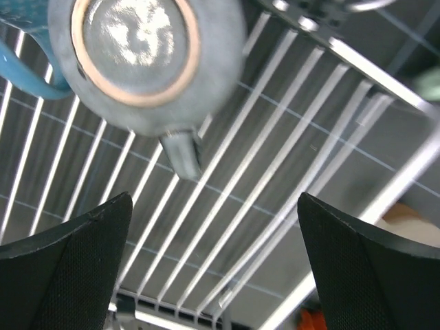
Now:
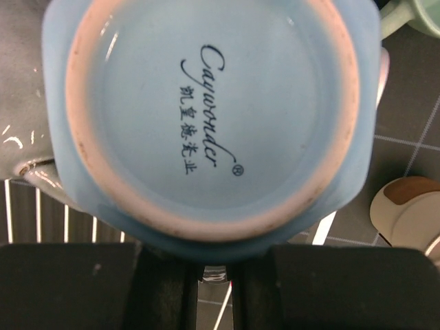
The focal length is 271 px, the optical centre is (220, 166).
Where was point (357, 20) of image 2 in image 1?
out of view
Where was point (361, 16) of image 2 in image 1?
out of view
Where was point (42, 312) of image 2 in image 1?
on the gripper
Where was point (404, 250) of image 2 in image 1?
on the gripper
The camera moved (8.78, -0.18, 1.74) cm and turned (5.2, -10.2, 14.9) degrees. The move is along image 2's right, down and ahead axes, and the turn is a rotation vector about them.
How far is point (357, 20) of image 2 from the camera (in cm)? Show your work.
In image 1: out of view, so can't triangulate
Depth ≈ 6.9 cm
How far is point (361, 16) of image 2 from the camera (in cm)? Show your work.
In image 1: out of view, so can't triangulate
Depth ≈ 7.0 cm
